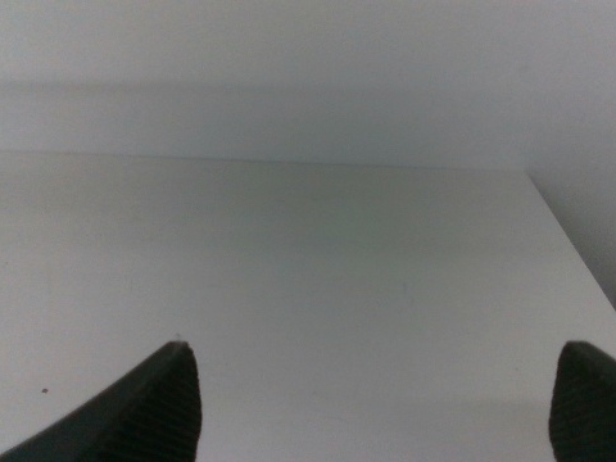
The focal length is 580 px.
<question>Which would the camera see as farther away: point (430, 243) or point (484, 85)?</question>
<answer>point (484, 85)</answer>
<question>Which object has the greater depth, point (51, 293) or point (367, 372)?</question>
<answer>point (51, 293)</answer>
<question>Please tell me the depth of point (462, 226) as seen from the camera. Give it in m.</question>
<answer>0.528</answer>
